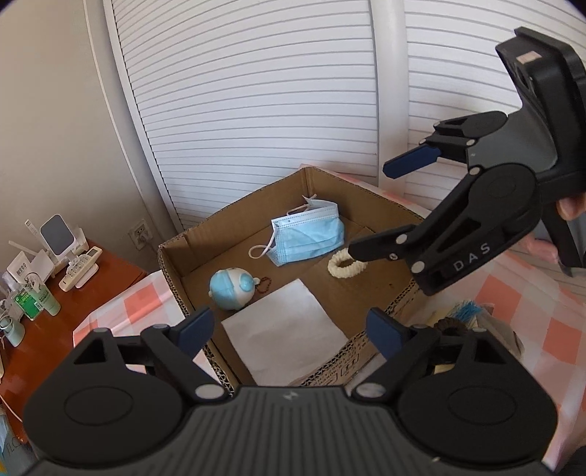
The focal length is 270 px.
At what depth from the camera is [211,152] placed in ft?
2.25

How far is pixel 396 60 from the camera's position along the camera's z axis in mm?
331

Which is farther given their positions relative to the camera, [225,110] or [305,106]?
[225,110]

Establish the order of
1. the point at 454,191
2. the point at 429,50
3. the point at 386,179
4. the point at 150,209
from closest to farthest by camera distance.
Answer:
the point at 454,191, the point at 429,50, the point at 386,179, the point at 150,209

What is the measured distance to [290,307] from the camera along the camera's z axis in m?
0.27

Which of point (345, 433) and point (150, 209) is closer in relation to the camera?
point (345, 433)

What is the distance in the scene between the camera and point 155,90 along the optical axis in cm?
62.2

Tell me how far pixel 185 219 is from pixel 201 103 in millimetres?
479

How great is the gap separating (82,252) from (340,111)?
2.254 feet

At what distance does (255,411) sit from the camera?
52 millimetres

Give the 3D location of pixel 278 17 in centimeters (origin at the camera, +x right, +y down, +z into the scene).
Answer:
(-2.6, -41.0, 38.4)

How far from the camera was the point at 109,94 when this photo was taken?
630 millimetres

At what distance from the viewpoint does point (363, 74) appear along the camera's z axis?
1.327ft

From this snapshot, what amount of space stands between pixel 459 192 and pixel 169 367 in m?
0.16

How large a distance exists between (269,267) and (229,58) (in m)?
0.46

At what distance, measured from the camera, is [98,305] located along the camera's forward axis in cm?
42.2

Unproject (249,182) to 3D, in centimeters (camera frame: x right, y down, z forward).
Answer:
(-11.4, -14.6, 69.8)

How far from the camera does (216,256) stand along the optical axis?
0.38 m

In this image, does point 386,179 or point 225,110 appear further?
point 225,110

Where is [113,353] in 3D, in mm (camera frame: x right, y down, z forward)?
(-57, 36, 67)

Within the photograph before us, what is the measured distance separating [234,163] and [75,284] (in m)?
0.49

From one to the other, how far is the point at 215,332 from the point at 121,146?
30.89 inches

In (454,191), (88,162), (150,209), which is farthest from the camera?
(150,209)
